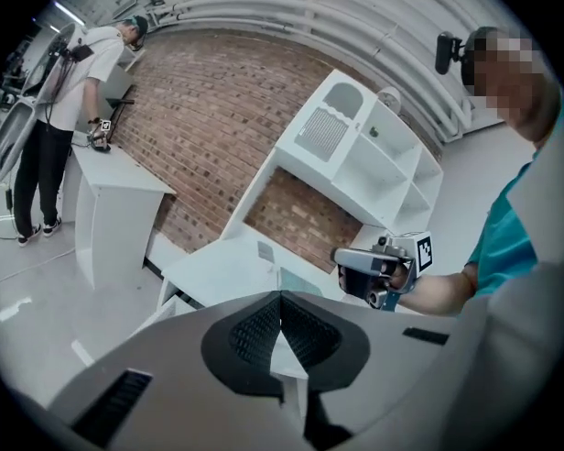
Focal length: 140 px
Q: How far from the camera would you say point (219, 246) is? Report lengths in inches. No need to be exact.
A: Point (219, 246) sits about 22 in away.
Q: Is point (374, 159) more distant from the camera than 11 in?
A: yes
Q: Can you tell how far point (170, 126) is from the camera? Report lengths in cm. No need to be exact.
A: Approximately 80 cm.
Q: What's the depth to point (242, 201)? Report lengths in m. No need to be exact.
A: Around 0.60 m.
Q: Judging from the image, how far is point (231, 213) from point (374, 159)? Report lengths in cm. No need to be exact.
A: Around 96 cm, point to point.
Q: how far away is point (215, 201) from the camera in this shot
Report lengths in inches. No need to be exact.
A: It's 36 in away.
